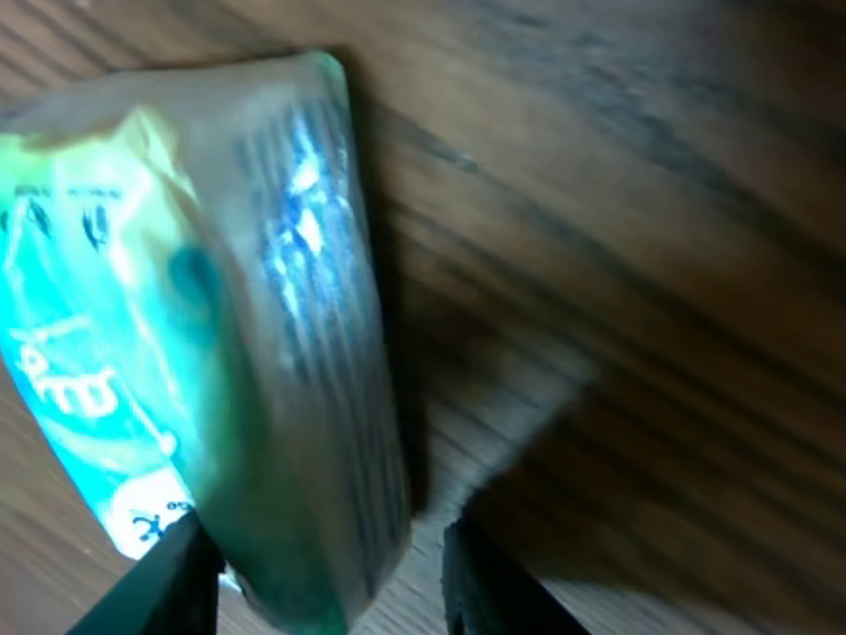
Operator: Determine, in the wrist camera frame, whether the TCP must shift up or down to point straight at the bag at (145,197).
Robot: Direction: up.
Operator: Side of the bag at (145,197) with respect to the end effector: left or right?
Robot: Going by the photo, left.
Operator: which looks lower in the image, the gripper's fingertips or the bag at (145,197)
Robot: The gripper's fingertips are lower in the image.
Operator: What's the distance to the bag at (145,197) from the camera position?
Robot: Roughly 0.056 m.
